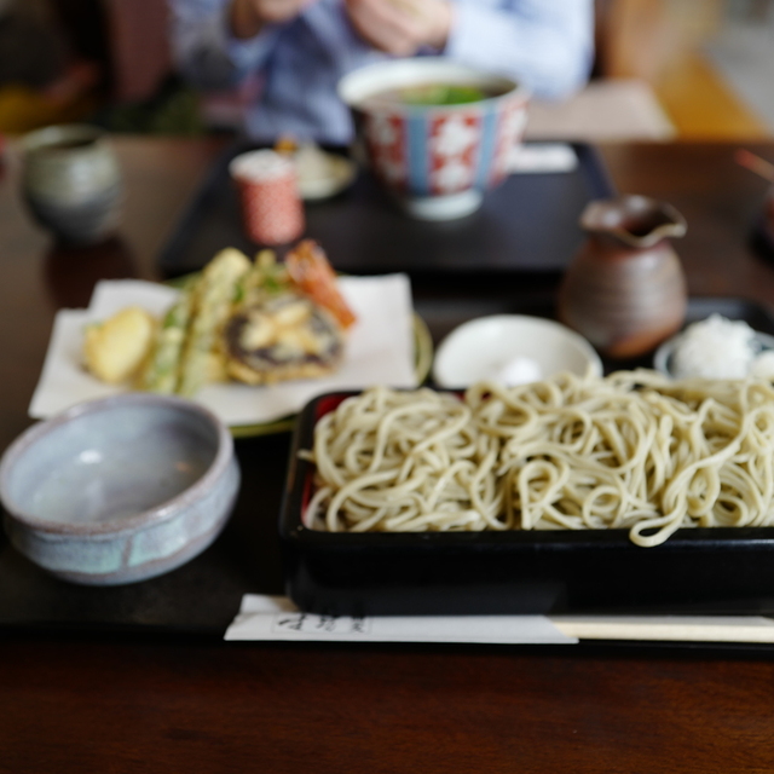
Is the brown ceramic pitcher at [625, 277]'s width under 5 centimeters?
Answer:
no
Tell me if the white ceramic bowl at [435, 134] is wider than 30 centimeters.
Answer:
no
I'd like the real length of the black tray in background at [405, 241], please. Tell me briefly.
Answer:
Around 33.7 centimeters long.
Let me know the length of the white paper napkin at [243, 402]. Tell me briefly.
Answer:
23.6 centimeters, roughly.
Judging by the image, how wide do you think the small ceramic cup at [73, 182] is? Tell me briefly.
Answer:
Around 7.4 centimeters, I'd say.
Hey, which is nearer the camera, the white ceramic bowl at [435, 134] or the brown ceramic pitcher at [625, 277]? Answer in a sentence.
Answer:
The brown ceramic pitcher is nearer.
